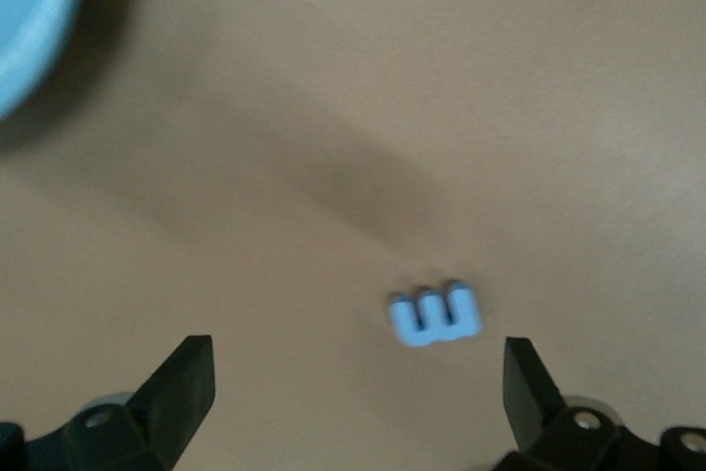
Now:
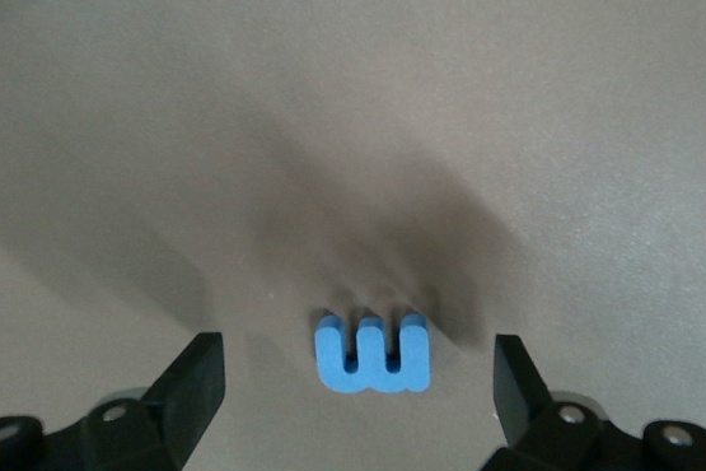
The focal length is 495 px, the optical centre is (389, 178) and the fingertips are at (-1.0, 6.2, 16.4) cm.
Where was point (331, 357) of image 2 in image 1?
[403, 323]
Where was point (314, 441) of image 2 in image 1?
[403, 386]
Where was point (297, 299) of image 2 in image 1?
[372, 286]
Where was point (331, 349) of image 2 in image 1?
[402, 317]
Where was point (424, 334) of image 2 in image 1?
[469, 293]
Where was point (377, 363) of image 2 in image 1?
[437, 321]
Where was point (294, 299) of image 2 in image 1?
[371, 286]
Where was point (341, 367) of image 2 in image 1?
[412, 328]
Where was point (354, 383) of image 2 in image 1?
[423, 338]
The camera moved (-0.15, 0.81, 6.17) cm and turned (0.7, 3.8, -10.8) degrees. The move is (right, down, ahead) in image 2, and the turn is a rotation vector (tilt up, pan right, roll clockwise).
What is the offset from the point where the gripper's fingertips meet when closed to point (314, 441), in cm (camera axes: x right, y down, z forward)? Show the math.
Same point in image 1: (403, 386)
Lens distortion: small
Corrected for the turn = (403, 386) rotated by (-0.7, -3.8, 10.8) degrees = (330, 390)
Shift in y = 390 − 441 = -51 px
Pixels from centre = 390 − 178 = 212 px
Depth = (focal length × move down − pixels from centre × move ahead) / shift = (495 × 0.81 − 212 × 6.17) / (-51) = (400.95 − 1308.04) / (-51) = -907.09 / (-51) = 17.8 cm
Right of the camera = (x − centre x) × depth / focal length = (314 − 389) × 17.8 / 495 = -2.7 cm
Down from the camera = (y − centre y) × depth / focal length = (441 − 178) × 17.8 / 495 = 9.5 cm
From the fingertips = (right, down, depth) − fingertips = (-2.7, 9.5, 17.8) − (-1.0, 6.2, 16.4) = (-1.7, 3.3, 1.4) cm
Is that point where the fingertips would close? no
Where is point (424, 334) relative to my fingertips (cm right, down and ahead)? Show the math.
Same point in image 1: (469, 293)
Lens distortion: small
Corrected for the turn = (469, 293) rotated by (-0.7, -3.8, 10.8) degrees = (413, 308)
Shift in y = 308 − 334 = -26 px
Pixels from centre = 308 − 178 = 130 px
Depth = (focal length × move down − pixels from centre × move ahead) / shift = (495 × 0.81 − 130 × 6.17) / (-26) = (400.95 − 802.1) / (-26) = -401.15 / (-26) = 15.4 cm
Right of the camera = (x − centre x) × depth / focal length = (424 − 389) × 15.4 / 495 = 1.1 cm
Down from the camera = (y − centre y) × depth / focal length = (334 − 178) × 15.4 / 495 = 4.9 cm
From the fingertips = (right, down, depth) − fingertips = (1.1, 4.9, 15.4) − (-1.0, 6.2, 16.4) = (2.1, -1.3, -1.0) cm
Is that point where the fingertips would close? maybe
